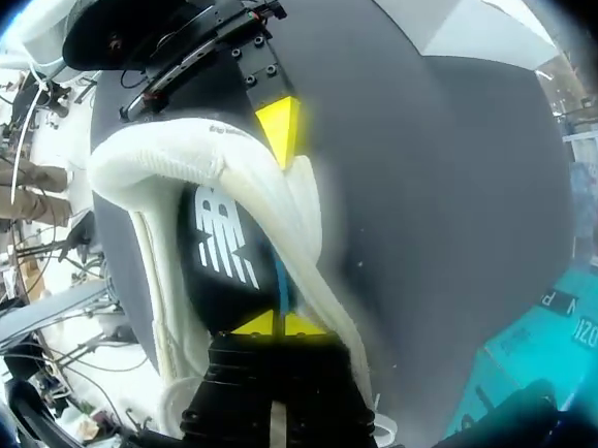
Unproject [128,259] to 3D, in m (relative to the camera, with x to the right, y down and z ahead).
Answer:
(-0.179, 0.037, 0.177)

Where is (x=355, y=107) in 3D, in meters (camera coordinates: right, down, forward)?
(0.045, -0.090, 0.148)

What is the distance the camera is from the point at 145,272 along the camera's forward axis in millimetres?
178

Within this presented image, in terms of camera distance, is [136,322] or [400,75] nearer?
[400,75]

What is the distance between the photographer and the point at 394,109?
0.145 m

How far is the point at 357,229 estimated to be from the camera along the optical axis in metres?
0.156

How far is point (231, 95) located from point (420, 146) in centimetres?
14.8

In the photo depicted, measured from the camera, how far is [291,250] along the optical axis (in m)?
0.078

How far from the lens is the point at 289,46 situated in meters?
0.146

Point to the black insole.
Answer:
(228,249)

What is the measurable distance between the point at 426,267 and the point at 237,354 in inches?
6.05

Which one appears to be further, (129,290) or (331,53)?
(129,290)

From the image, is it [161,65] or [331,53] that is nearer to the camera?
[161,65]

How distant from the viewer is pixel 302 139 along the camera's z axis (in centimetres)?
15.3

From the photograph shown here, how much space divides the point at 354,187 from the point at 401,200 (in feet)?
0.124

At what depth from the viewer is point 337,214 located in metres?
0.156

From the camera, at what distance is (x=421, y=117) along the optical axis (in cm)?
14.3

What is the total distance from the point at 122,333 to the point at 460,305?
46.18 inches
